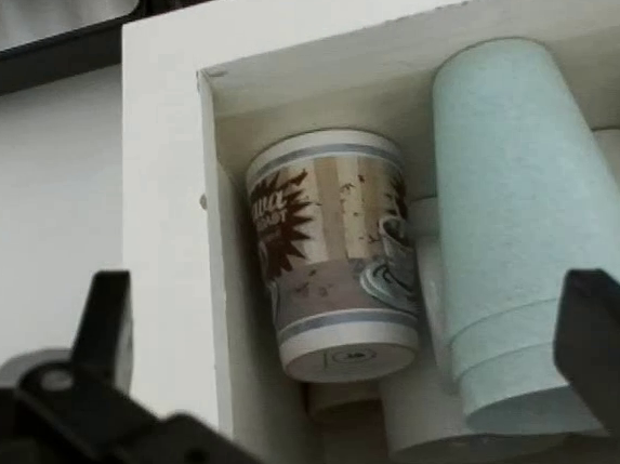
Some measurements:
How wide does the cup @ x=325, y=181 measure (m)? 0.077 m
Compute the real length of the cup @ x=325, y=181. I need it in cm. 13.7 cm
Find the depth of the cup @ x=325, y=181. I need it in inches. 16.0 in
